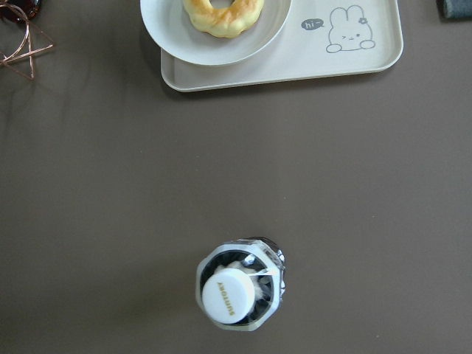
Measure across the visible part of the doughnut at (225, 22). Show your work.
True size ≈ 8.6 cm
Edges: (190, 19), (257, 19)
Size in the image = 257 − 190 = 67 px
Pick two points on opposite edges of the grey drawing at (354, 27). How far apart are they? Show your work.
True size ≈ 4.8 cm
Edges: (330, 30), (369, 26)
Size in the image = √((369 − 330)² + (30 − 26)²) = 39 px
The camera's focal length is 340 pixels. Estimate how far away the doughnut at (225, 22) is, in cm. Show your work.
Depth = focal length × true size / size in the image = 340 × 8.6 / 67 = 43.6 cm
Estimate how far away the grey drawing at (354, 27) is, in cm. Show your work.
Depth = focal length × true size / size in the image = 340 × 4.8 / 39 = 41.8 cm
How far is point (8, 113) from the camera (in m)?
0.497
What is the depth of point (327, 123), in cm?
42.1
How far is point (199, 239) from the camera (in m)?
0.422
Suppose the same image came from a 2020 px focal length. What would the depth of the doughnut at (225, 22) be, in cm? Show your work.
Depth = focal length × true size / size in the image = 2020 × 8.6 / 67 = 259.3 cm
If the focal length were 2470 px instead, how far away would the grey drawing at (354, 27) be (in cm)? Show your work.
Depth = focal length × true size / size in the image = 2470 × 4.8 / 39 = 304.0 cm
